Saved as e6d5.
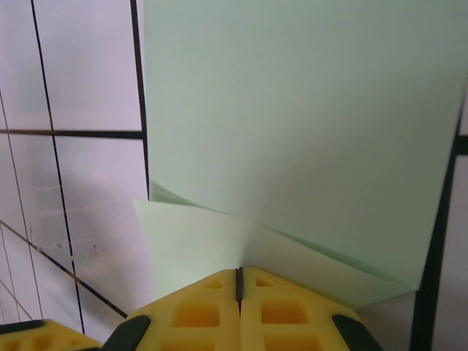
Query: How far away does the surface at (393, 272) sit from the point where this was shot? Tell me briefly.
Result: Roughly 66mm from the viewpoint.
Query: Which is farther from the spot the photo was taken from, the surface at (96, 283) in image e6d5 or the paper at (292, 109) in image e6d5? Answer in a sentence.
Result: The surface at (96, 283) in image e6d5 is deeper.
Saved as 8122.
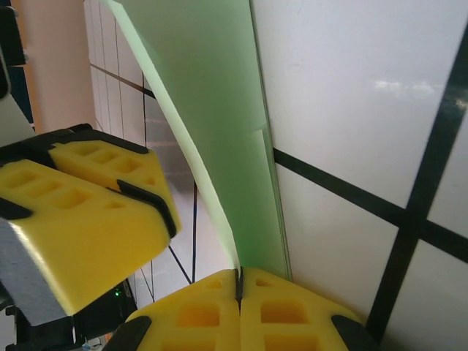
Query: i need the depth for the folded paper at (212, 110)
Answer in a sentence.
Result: The depth is 87mm.
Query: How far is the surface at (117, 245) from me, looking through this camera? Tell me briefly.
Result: About 87mm.
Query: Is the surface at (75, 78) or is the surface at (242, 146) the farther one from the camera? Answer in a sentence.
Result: It would be the surface at (75, 78).
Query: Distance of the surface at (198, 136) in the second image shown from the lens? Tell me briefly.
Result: Roughly 89mm from the viewpoint.
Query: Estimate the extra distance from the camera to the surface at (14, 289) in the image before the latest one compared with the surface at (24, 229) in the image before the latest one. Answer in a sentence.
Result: The surface at (14, 289) in the image before the latest one is 75mm farther back.
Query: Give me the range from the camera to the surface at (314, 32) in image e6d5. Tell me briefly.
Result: Approximately 68mm.
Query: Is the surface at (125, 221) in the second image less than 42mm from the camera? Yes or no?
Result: No.
